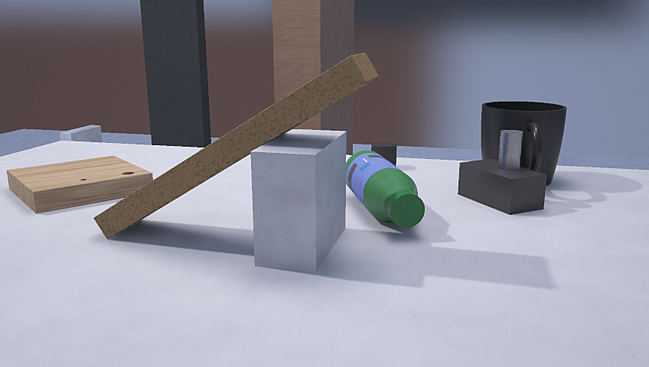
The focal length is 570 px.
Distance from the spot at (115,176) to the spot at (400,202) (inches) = 12.3
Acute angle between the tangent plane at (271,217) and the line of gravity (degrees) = 0
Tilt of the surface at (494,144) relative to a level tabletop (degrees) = 85
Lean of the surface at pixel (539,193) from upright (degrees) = 0
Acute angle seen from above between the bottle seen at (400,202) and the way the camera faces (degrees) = 11
